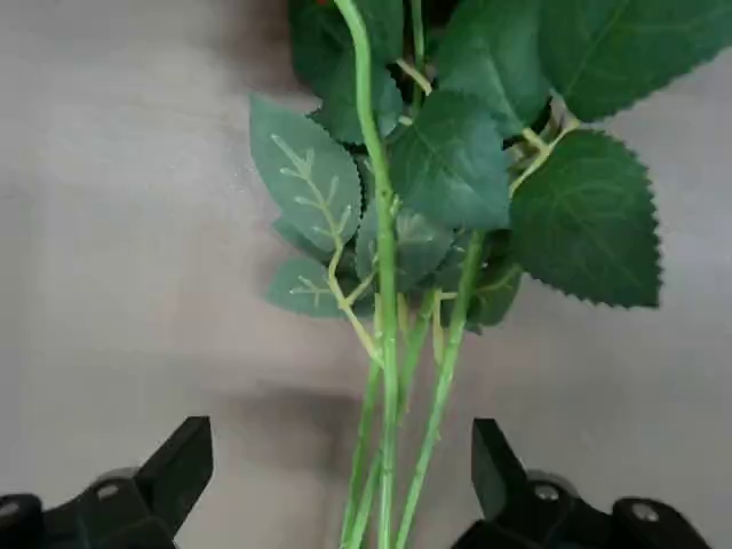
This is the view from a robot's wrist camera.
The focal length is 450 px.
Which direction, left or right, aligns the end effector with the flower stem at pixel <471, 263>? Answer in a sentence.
To center on the flower stem at pixel <471, 263>, the arm must translate right.
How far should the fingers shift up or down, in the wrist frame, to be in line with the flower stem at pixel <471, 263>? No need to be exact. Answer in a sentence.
For the arm to point straight at the flower stem at pixel <471, 263>, its up/down shift in the gripper's own frame is 6 centimetres up.
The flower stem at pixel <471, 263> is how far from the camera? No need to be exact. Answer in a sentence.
The flower stem at pixel <471, 263> is at a depth of 13 centimetres.
